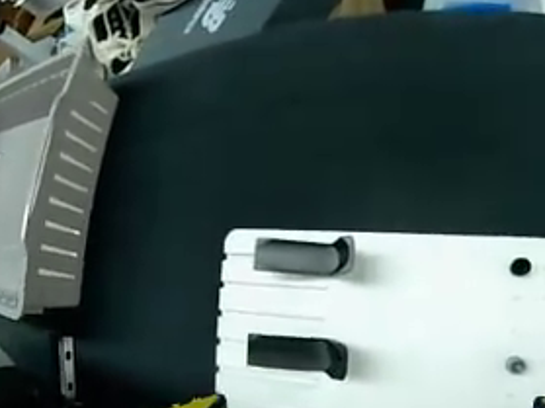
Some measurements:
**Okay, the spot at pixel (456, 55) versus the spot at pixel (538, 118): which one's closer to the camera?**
the spot at pixel (538, 118)

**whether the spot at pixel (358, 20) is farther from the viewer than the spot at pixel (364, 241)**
yes

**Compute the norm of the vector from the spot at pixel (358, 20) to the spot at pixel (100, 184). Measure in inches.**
roughly 11.1 in

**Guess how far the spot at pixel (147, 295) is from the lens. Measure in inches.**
roughly 12.9 in

